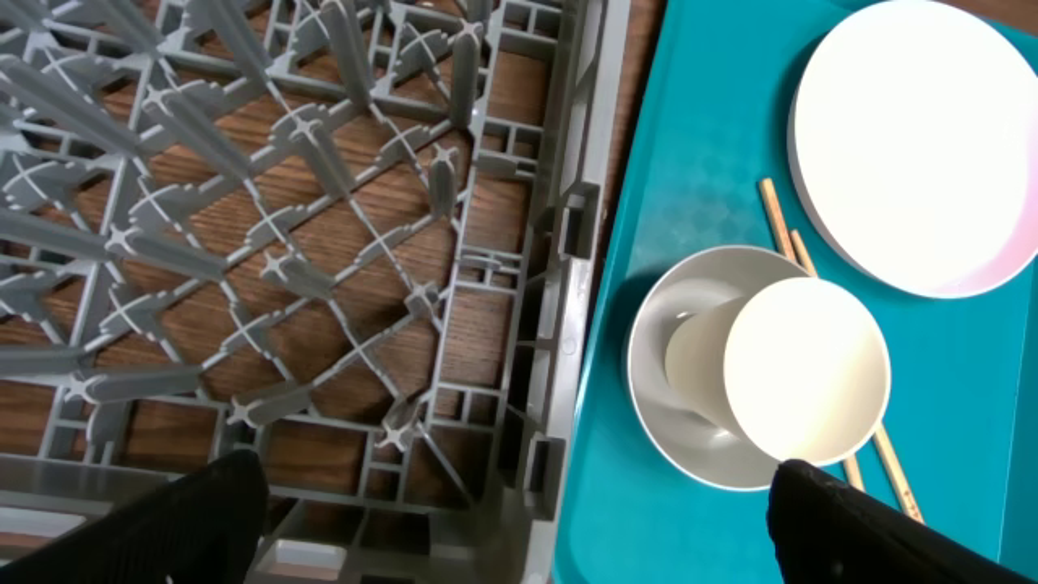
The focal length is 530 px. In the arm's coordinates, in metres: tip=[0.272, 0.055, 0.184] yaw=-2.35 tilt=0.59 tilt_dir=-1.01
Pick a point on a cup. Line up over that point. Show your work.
Cup: pixel (776, 362)
Going straight down, the gripper lands at: (465, 397)
Offset right in the picture ~ 0.123 m
Offset up in the picture ~ 0.019 m
Picture right, in the arm's axes = (cos(yaw), sin(yaw)) = (cos(-2.35), sin(-2.35)) = (-0.703, -0.711)
Picture up, in the arm's axes = (-sin(yaw), cos(yaw)) = (0.711, -0.703)
Move = offset right * picture right + offset up * picture up = 0.123 * (-0.703, -0.711) + 0.019 * (0.711, -0.703) = (-0.073, -0.101) m
New position = tip + move = (0.272, 0.055) + (-0.073, -0.101) = (0.199, -0.046) m
Distance to move = sqrt((-0.073)**2 + (-0.101)**2) = 0.125 m
Lined up before moving (within 0.02 m)? 0.125 >= 0.02, so no
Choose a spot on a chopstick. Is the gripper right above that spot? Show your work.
Chopstick: pixel (884, 455)
Going straight down, the gripper lands at: (465, 397)
Offset right in the picture ~ 0.247 m
Offset up in the picture ~ -0.036 m
Picture right, in the arm's axes = (cos(yaw), sin(yaw)) = (cos(-2.35), sin(-2.35)) = (-0.703, -0.711)
Picture up, in the arm's axes = (-sin(yaw), cos(yaw)) = (0.711, -0.703)
Move = offset right * picture right + offset up * picture up = 0.247 * (-0.703, -0.711) + (-0.036) * (0.711, -0.703) = (-0.199, -0.150) m
New position = tip + move = (0.272, 0.055) + (-0.199, -0.150) = (0.073, -0.095) m
Distance to move = sqrt((-0.199)**2 + (-0.150)**2) = 0.249 m
Lined up (within 0.02 m)? 0.249 >= 0.02, so no
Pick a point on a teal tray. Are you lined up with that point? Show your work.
Teal tray: pixel (654, 528)
Going straight down, the gripper lands at: (465, 397)
Offset right in the picture ~ 0.106 m
Offset up in the picture ~ -0.073 m
Picture right, in the arm's axes = (cos(yaw), sin(yaw)) = (cos(-2.35), sin(-2.35)) = (-0.703, -0.711)
Picture up, in the arm's axes = (-sin(yaw), cos(yaw)) = (0.711, -0.703)
Move = offset right * picture right + offset up * picture up = 0.106 * (-0.703, -0.711) + (-0.073) * (0.711, -0.703) = (-0.126, -0.024) m
New position = tip + move = (0.272, 0.055) + (-0.126, -0.024) = (0.146, 0.031) m
Distance to move = sqrt((-0.126)**2 + (-0.024)**2) = 0.128 m
Lined up (within 0.02 m)? 0.128 >= 0.02, so no
